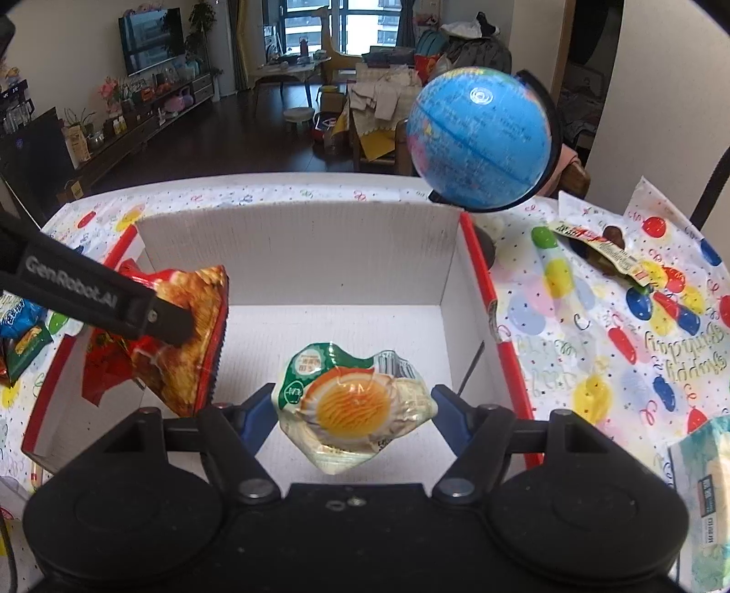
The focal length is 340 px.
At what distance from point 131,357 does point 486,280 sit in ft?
0.679

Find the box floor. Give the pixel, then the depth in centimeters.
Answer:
[342,328], 30.9 centimeters

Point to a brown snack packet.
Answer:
(607, 253)

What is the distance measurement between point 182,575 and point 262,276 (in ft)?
0.924

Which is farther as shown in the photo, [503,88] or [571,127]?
[571,127]

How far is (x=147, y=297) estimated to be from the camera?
0.322 ft

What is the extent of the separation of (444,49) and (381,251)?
111.09 inches

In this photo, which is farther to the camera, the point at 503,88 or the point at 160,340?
the point at 503,88

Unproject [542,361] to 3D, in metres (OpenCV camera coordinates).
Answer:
(0.171, 0.047, 0.282)

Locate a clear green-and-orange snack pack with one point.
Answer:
(353, 406)

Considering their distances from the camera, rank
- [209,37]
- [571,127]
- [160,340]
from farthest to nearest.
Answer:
[209,37] → [571,127] → [160,340]

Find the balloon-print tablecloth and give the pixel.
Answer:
[616,342]

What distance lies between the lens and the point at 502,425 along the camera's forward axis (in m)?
0.084

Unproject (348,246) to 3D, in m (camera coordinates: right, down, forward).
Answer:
(-0.008, -0.053, 0.276)

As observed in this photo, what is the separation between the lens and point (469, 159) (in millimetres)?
242

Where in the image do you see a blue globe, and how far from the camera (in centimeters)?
(479, 137), 22.8 centimeters

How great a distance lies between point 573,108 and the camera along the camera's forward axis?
93.41 inches

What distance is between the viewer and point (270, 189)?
0.474m

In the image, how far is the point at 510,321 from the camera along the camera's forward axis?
1.024ft

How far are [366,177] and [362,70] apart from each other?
2190 mm

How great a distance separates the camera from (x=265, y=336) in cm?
30.1

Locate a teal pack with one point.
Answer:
(702, 492)

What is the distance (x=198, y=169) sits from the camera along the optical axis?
218.0 centimetres
